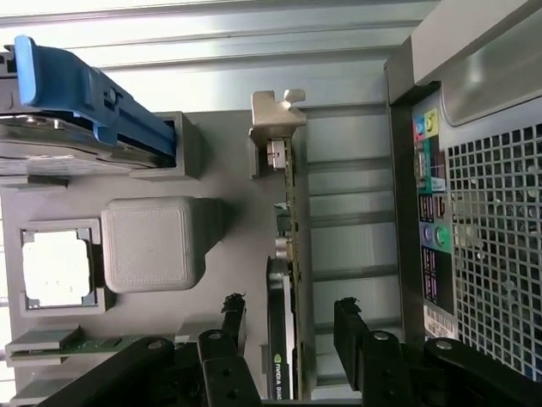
Work out whether the spot at (306,321) or the gpu at pixel (289,255) is the more distant one.
Answer:
spot at (306,321)
Which one is less deep in the scene, the spot at (391,257) or the spot at (218,343)?
Answer:
spot at (218,343)
Determine whether the spot at (368,322) is located at a distance greater than 0.17 m from the camera.
Answer:
Yes
Of the spot at (97,64) and the spot at (277,264), which one is farther from the camera?
Answer:
spot at (97,64)
Find the depth of the spot at (420,132). [meters] Leave out the unit.
Answer:
0.220
